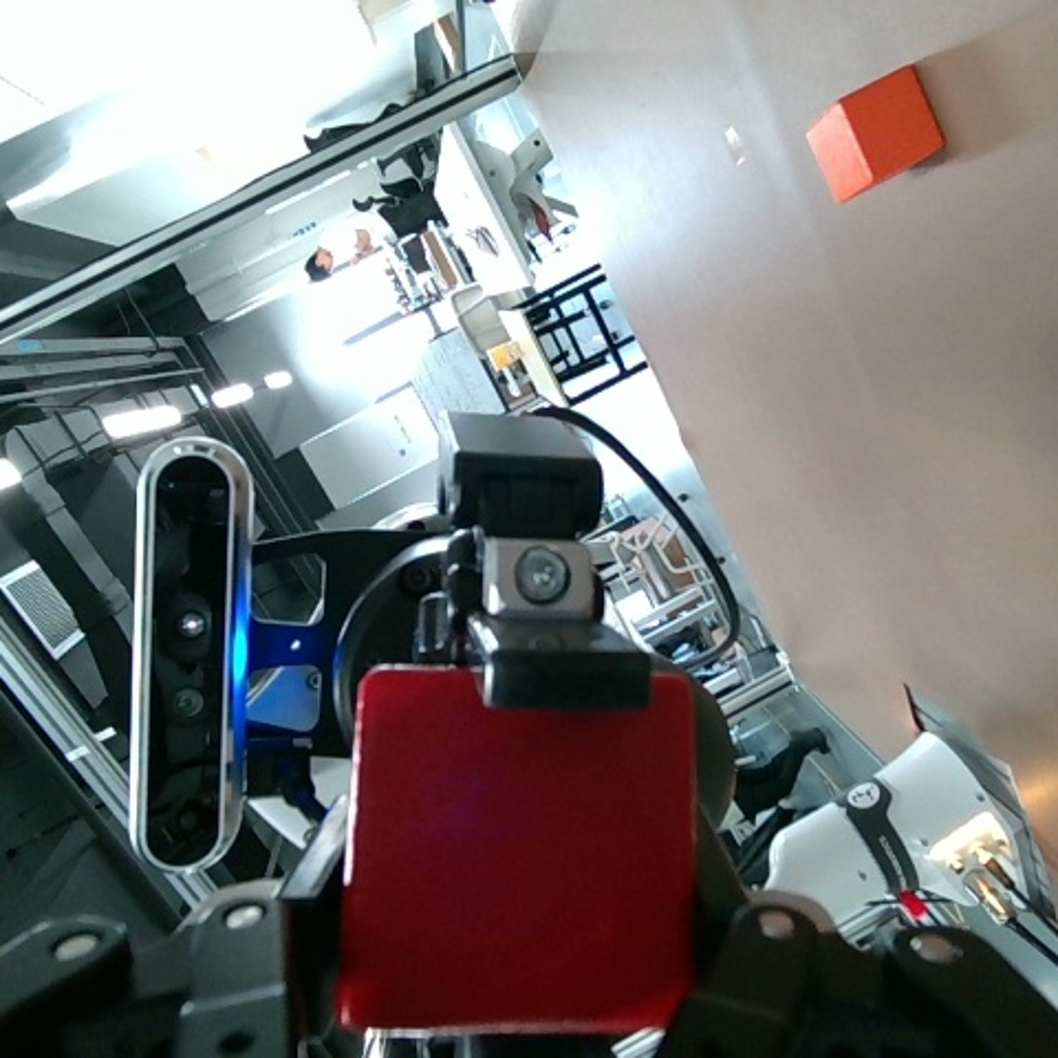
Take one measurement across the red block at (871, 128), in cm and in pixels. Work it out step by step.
True span ≈ 4.9 cm
Edge pixels: (854, 94), (895, 174)
Span in the image = sqrt((895 - 854)^2 + (174 - 94)^2) = 90 px
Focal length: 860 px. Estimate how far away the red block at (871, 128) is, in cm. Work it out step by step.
Distance from the camera = focal length * true span / span in the image = 860 * 4.9 / 90 = 46.8 cm
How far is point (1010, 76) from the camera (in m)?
0.41
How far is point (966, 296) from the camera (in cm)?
52.8
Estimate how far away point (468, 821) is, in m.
0.13
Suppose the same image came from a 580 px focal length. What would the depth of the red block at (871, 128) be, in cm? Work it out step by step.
Distance from the camera = focal length * true span / span in the image = 580 * 4.9 / 90 = 31.6 cm
